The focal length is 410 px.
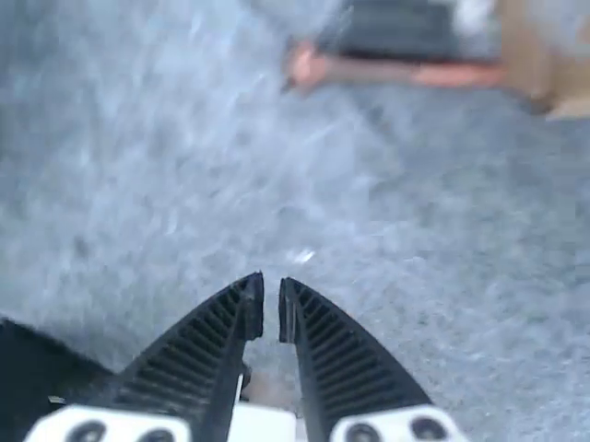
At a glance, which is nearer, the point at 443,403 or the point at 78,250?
the point at 78,250

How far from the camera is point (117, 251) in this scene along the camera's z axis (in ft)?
0.624

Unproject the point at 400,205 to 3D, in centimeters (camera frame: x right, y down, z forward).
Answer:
(4.1, -0.7, 17.5)

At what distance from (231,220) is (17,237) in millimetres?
100

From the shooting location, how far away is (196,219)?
182mm

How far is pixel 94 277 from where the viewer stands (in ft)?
0.645

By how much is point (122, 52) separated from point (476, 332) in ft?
0.644

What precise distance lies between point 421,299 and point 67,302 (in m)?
0.171

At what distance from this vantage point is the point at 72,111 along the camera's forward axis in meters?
0.163

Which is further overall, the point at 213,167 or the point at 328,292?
the point at 328,292

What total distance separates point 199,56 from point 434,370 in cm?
18.3

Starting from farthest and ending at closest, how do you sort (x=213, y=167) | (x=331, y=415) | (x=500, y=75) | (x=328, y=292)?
(x=328, y=292) > (x=213, y=167) > (x=500, y=75) > (x=331, y=415)

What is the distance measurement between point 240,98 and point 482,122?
9.3 centimetres

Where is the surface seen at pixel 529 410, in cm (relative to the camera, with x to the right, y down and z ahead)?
(12.1, 10.2, 22.4)

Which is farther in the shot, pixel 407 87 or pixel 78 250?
pixel 78 250

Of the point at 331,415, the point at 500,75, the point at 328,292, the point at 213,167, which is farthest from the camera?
the point at 328,292

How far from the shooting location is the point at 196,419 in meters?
0.078

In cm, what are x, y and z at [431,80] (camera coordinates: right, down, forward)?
(4.6, -5.1, 15.0)

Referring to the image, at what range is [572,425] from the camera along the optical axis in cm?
22.8

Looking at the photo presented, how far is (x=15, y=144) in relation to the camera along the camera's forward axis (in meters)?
0.169

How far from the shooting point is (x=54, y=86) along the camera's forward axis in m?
0.159

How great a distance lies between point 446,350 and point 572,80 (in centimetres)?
13.1

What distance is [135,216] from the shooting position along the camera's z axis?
0.183 metres
